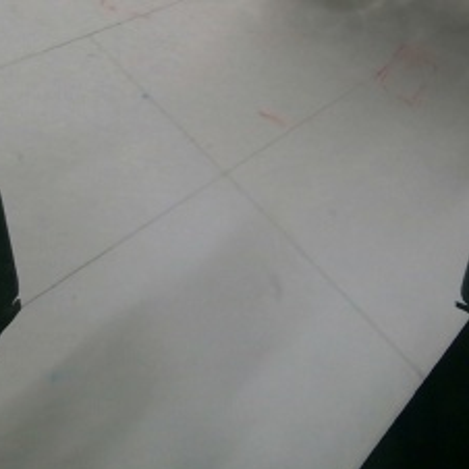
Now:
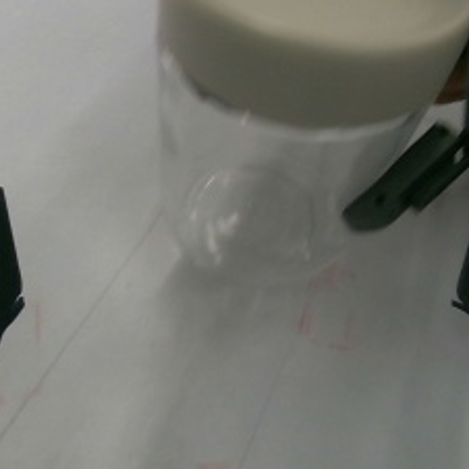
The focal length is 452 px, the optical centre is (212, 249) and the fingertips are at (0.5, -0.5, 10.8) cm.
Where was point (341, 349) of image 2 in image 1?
[406, 102]
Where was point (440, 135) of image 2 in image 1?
out of view
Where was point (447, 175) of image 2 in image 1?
out of view
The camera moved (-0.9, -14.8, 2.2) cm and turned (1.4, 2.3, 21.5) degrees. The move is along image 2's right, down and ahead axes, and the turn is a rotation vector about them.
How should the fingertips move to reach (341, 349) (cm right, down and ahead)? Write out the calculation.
In image 1: (406, 102)
Lens distortion: small
With the camera's turn undone = (406, 102) rotated by (-1.4, -2.3, -21.5) degrees = (320, 60)
Disparity in y = 60 - 349 = -289 px
Pixels from centre = 60 - 249 = -189 px
Depth = (focal length * move down - pixels from centre * move ahead) / disparity = (452 * (-14.8) - (-189) * 2.2) / (-289) = (-6689.6 - (-415.8)) / (-289) = -6273.8 / (-289) = 21.7 cm
Right of the camera = (x - centre x) * depth / focal length = (341 - 212) * 21.7 / 452 = 6.2 cm
Down from the camera = (y - centre y) * depth / focal length = (349 - 249) * 21.7 / 452 = 4.8 cm
From the fingertips = (right, down, depth) - fingertips = (6.2, 4.8, 21.7) - (0.5, -0.5, 10.8) = (5.7, 5.3, 10.9) cm
Between the fingers? no
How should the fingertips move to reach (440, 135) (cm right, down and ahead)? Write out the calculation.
In image 1: out of view, so can't triangulate
Estimated depth: about 15.9 cm
Right of the camera = (x - centre x) * depth / focal length = (440 - 212) * 15.9 / 452 = 8.0 cm
Down from the camera = (y - centre y) * depth / focal length = (135 - 249) * 15.9 / 452 = -4.0 cm
From the fingertips = (right, down, depth) - fingertips = (8.0, -4.0, 15.9) - (0.5, -0.5, 10.8) = (7.5, -3.5, 5.1) cm
Between the fingers? no
